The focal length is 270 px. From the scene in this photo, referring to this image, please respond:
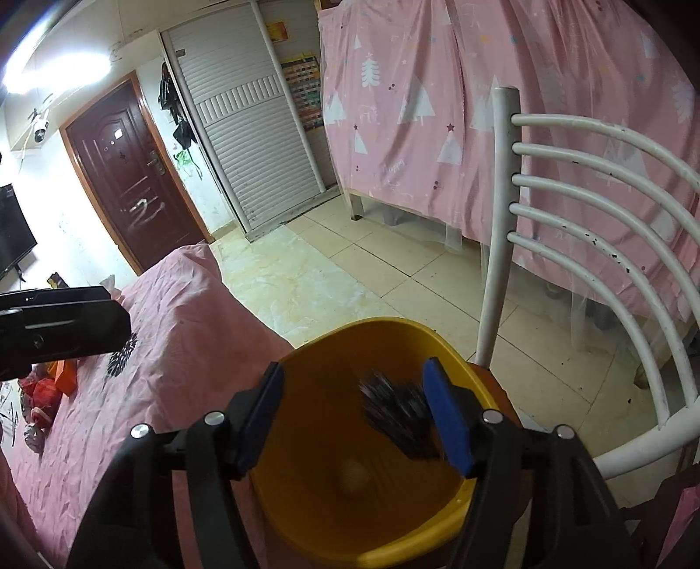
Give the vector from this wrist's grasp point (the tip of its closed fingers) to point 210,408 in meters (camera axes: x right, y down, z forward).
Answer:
(-0.113, 0.050, 0.050)

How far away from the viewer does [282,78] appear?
1478 millimetres

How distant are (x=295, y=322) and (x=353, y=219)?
933mm

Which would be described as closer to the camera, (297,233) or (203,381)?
(203,381)

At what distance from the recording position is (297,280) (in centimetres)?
151.0

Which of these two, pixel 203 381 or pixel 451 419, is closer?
pixel 451 419

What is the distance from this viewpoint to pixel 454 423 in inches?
3.01

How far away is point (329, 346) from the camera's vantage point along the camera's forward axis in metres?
0.29

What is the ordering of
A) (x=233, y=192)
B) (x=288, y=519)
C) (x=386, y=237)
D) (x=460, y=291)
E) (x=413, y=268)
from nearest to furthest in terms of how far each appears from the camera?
(x=288, y=519) < (x=460, y=291) < (x=413, y=268) < (x=386, y=237) < (x=233, y=192)

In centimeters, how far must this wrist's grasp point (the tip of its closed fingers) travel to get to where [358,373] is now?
19.2

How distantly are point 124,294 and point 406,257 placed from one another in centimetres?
129.4

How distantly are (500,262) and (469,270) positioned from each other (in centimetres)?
96.4

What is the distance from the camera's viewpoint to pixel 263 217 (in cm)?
203.0

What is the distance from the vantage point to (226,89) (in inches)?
52.30

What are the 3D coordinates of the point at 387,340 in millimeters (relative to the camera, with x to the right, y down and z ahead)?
(39, 45, 287)

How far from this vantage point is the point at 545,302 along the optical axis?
906 mm

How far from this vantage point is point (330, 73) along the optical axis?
3.757ft

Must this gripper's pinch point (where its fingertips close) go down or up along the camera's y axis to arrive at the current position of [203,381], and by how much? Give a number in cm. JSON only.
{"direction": "down", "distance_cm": 2.9}

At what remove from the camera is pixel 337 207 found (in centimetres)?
210.1

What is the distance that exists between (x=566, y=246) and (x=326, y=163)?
1.99 metres

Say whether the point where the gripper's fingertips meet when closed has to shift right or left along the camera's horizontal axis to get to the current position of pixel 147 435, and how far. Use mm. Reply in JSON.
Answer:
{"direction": "left", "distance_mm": 68}

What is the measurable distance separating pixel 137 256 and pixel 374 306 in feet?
7.88

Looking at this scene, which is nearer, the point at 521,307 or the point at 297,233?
the point at 521,307

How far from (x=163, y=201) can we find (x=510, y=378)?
112.48 inches

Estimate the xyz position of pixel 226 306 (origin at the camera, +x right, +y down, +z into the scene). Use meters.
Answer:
(-0.120, 0.007, 0.238)

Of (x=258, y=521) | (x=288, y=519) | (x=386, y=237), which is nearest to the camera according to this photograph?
(x=258, y=521)

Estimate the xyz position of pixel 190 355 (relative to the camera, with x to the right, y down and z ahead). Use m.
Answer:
(-0.123, 0.044, 0.177)
